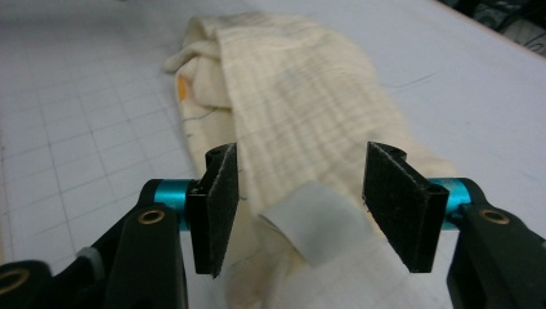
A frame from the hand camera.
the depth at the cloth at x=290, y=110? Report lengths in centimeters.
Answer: 20.2 cm
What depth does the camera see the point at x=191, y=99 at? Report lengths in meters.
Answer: 0.208 m
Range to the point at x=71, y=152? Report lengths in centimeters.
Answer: 17.1 cm
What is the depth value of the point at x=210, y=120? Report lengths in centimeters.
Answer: 19.9 cm
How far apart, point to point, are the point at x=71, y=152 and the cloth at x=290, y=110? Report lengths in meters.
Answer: 0.143 m
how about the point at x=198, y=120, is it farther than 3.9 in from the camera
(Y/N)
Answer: Y
